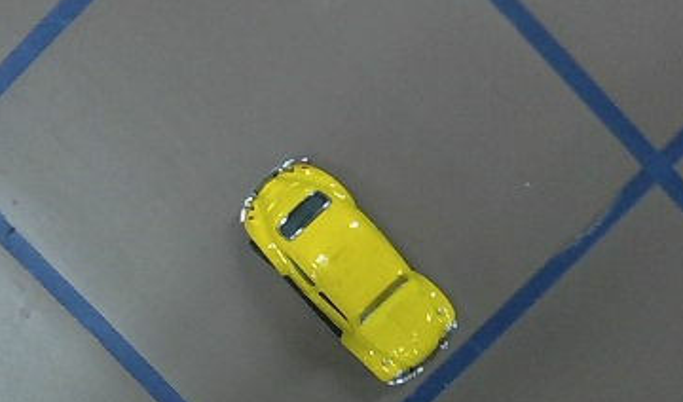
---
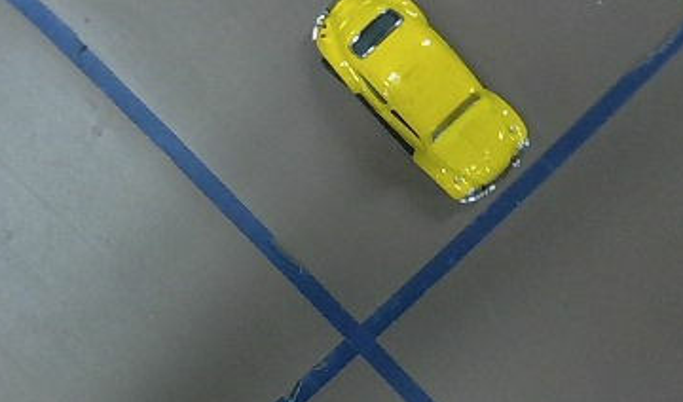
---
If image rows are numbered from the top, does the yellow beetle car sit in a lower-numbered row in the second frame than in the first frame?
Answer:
yes
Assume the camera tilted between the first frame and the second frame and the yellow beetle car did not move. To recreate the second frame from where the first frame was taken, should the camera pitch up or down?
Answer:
down
